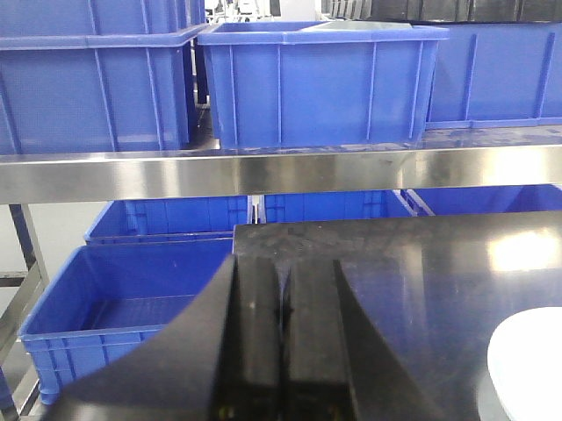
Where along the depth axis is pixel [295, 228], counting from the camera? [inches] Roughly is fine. Approximately 24 in.
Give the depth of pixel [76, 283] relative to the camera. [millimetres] It's roughly 1085 mm from the lens.
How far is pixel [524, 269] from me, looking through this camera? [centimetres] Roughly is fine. It's about 51 cm away.
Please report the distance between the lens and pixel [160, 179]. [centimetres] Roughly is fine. The camera is 60 cm from pixel [160, 179].
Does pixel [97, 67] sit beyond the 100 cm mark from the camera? no
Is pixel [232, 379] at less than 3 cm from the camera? no
